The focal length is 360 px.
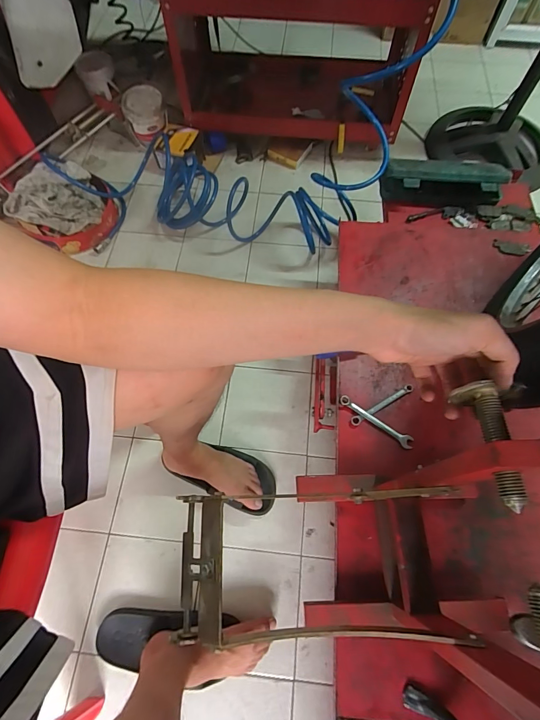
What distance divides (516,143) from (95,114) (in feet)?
4.135

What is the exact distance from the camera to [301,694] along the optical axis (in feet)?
2.084

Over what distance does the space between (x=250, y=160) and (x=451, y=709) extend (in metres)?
1.325

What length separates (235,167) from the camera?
3.766 ft

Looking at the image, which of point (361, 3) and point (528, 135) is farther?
point (528, 135)

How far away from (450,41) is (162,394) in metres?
1.683

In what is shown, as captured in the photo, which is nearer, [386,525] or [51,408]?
[51,408]

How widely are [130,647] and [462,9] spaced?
6.586ft

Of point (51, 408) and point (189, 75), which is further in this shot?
point (189, 75)

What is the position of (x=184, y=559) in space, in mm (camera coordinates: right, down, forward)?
(-90, 210, 378)

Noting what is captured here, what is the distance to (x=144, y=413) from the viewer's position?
35.3cm

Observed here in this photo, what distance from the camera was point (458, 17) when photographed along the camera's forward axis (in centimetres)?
123.1

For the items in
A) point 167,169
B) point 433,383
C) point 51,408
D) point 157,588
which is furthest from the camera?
point 167,169

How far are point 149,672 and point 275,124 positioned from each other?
4.397 feet

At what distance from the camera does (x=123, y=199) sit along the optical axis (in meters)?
1.088

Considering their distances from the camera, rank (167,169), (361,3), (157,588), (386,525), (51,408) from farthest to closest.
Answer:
(167,169) > (361,3) > (157,588) > (386,525) > (51,408)

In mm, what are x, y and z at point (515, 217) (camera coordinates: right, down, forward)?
(556, -322, 813)

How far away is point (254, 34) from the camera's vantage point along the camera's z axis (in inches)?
52.62

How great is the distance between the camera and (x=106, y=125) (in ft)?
3.814

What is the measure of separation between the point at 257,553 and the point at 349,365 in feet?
1.390

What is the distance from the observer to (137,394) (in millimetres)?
334

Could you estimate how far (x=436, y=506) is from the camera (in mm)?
588

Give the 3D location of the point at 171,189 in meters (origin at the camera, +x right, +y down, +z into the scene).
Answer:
(-0.285, -0.494, 1.042)
